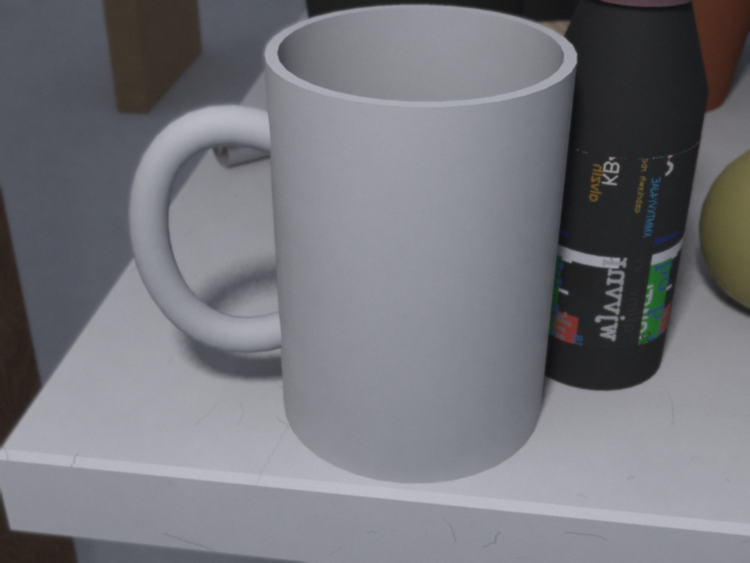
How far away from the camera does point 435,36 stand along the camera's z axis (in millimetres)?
278

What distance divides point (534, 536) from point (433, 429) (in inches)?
1.54

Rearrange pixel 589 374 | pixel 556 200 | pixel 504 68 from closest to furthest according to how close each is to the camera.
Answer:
pixel 556 200 → pixel 504 68 → pixel 589 374

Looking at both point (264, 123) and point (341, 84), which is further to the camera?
point (341, 84)

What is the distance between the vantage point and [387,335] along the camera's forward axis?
0.245 metres

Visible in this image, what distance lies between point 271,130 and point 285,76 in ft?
0.061

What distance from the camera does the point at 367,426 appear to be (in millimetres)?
261

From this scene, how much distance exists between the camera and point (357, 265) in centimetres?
23.8

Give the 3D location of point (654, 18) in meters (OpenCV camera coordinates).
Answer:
(0.068, -0.064, 0.252)

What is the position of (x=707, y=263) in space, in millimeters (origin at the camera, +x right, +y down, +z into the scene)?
(106, -6, 330)

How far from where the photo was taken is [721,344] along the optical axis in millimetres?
322

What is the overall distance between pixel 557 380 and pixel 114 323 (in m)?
0.141

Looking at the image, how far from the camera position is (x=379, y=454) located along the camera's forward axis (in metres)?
0.264

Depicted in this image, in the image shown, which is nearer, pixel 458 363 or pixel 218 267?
pixel 458 363

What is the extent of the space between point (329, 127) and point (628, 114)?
81 millimetres

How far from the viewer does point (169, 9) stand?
109.20 inches

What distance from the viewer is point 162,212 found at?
258 millimetres
